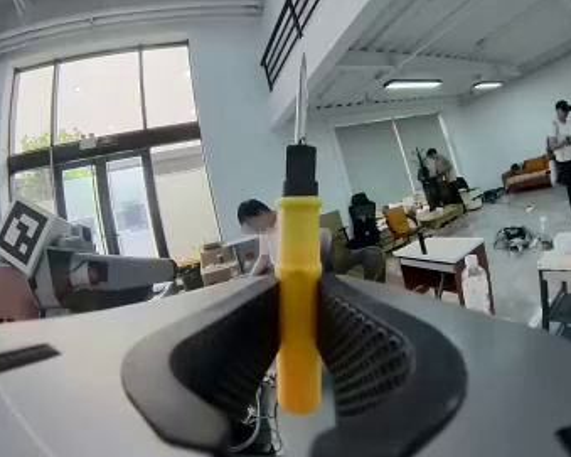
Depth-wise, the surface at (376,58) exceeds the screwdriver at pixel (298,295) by 2.4 m.
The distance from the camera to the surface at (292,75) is 2.9 m.
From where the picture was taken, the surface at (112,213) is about 4.0 m away.
